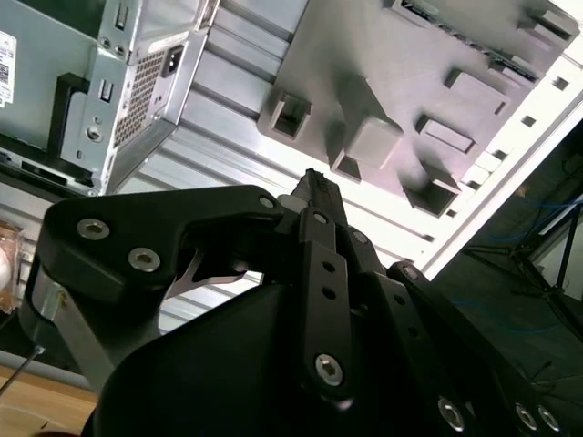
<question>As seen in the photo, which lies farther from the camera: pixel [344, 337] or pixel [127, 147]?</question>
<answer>pixel [127, 147]</answer>
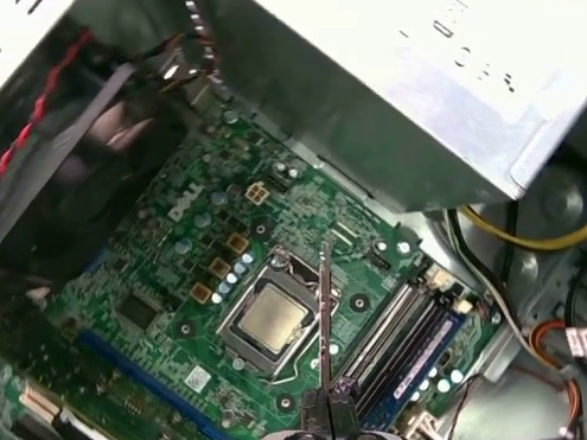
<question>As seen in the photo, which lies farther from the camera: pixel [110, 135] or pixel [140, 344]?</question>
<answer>pixel [140, 344]</answer>
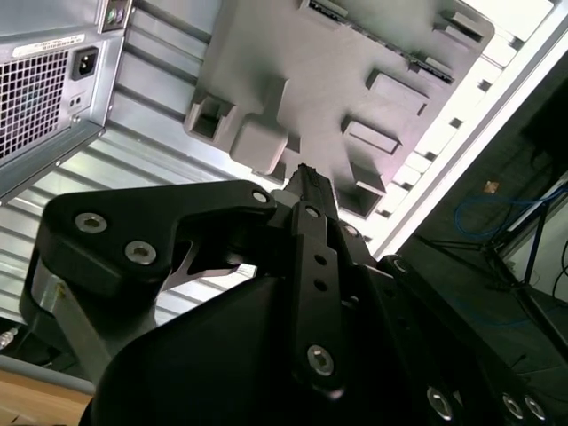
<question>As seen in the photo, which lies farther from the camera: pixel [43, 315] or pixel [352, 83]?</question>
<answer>pixel [352, 83]</answer>
